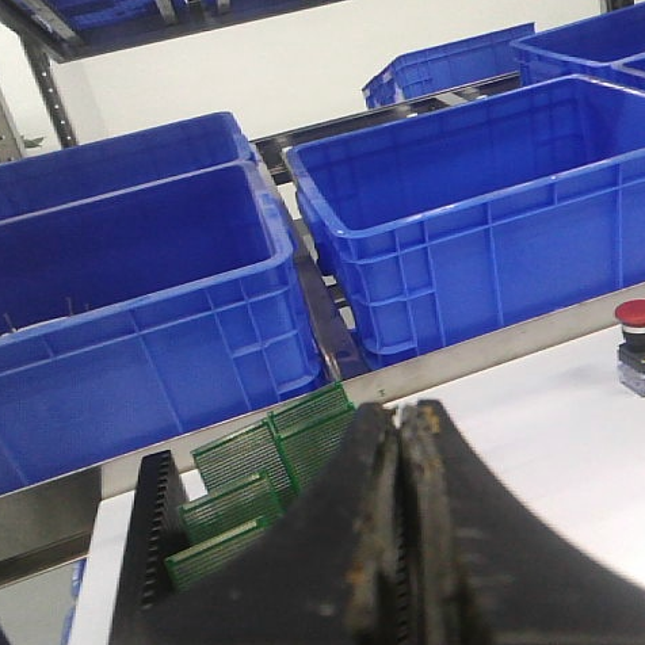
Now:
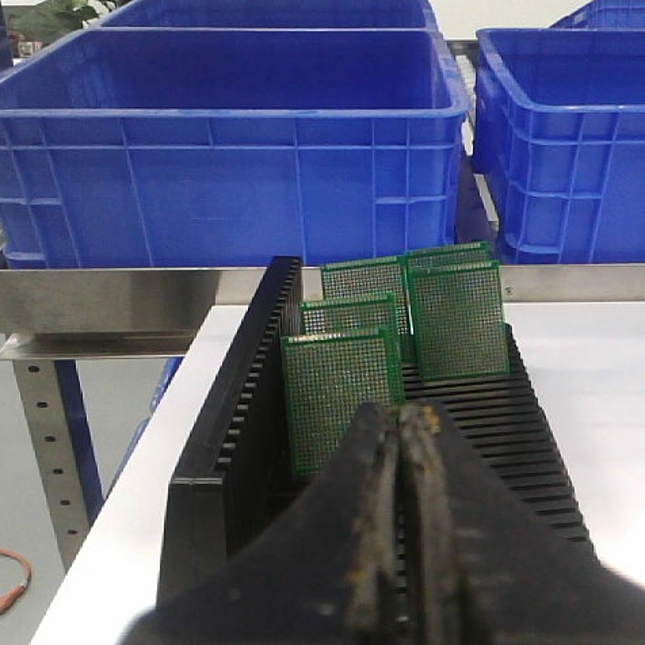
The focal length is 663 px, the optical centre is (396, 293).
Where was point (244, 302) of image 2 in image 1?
[131, 488]
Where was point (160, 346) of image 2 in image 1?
[60, 552]
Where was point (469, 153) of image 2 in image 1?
[315, 259]
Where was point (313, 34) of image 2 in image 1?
[132, 194]
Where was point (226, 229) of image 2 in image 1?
[93, 425]
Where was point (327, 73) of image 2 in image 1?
[156, 225]
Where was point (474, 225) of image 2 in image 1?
[336, 336]
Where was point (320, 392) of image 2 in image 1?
hidden
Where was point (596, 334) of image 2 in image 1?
[467, 414]
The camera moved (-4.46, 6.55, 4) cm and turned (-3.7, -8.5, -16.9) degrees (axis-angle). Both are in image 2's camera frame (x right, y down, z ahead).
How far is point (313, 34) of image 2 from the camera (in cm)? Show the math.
In image 1: (132, 194)
Lens distortion: small
Without the rotation = (132, 194) rotated by (3.7, 8.5, 16.9) degrees = (281, 99)
Disparity in y = 99 - 34 = 65 px
Pixels from centre = 99 - 293 = -194 px
Depth = (focal length · move down - pixels from centre · move ahead) / disparity = (663 · 6.55 - (-194) · 4) / 65 = (4342.65 - (-776)) / 65 = 5118.65 / 65 = 78.7 cm
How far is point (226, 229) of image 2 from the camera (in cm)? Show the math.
In image 1: (93, 425)
Lens distortion: small
Without the rotation = (93, 425) rotated by (3.7, 8.5, 16.9) degrees = (188, 302)
Disparity in y = 302 - 229 = 73 px
Pixels from centre = 302 - 293 = 9 px
Depth = (focal length · move down - pixels from centre · move ahead) / disparity = (663 · 6.55 - 9 · 4) / 73 = (4342.65 - 36) / 73 = 4306.65 / 73 = 59.0 cm
